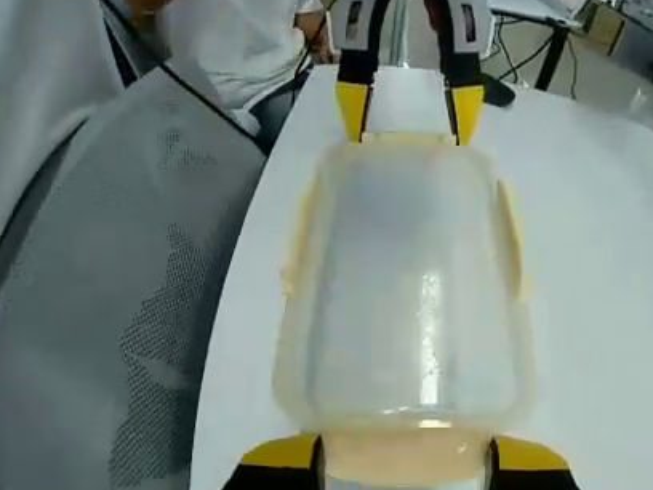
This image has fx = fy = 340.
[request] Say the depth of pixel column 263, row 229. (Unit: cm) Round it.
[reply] Around 33 centimetres.
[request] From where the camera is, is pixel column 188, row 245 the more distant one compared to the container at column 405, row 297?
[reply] Yes.
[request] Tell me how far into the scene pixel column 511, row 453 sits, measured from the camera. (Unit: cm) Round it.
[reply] Around 8 centimetres.
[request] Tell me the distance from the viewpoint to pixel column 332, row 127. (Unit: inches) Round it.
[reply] Around 17 inches.
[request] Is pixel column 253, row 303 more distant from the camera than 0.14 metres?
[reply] Yes.
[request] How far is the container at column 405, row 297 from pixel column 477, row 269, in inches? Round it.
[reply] Around 2 inches.
